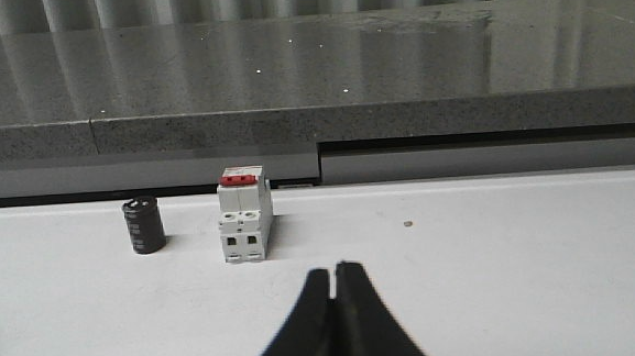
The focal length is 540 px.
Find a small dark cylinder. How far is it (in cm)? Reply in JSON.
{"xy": [141, 211], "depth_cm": 48.1}
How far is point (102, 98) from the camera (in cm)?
61.8
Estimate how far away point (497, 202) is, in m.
0.534
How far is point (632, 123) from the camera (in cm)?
55.8
